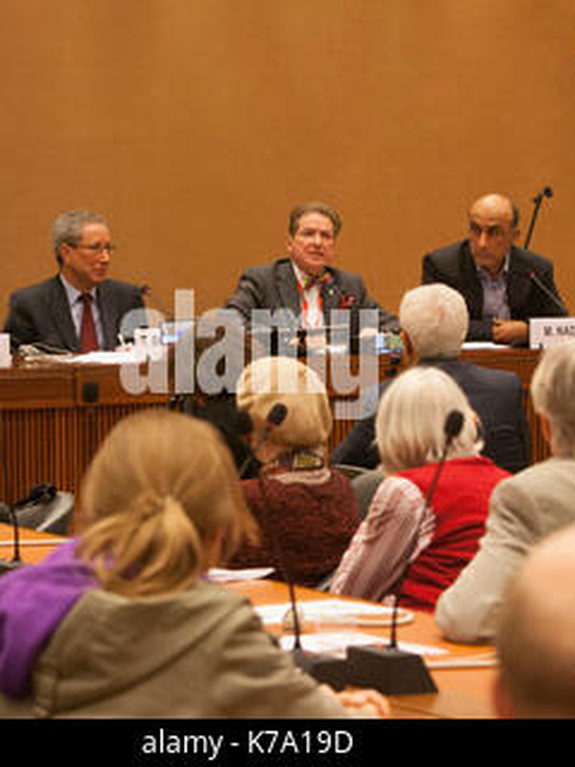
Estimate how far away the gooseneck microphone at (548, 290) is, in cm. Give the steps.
Edge pixels: (533, 270), (563, 316)
Real span across the line of sight: about 24.7 cm
Apparent span = sqrt((563 - 533)^2 + (316 - 270)^2) = 55 px
Focal length: about 3100 px
Distance from the camera = focal length * real span / apparent span = 3100 * 24.7 / 55 = 1392.2 cm
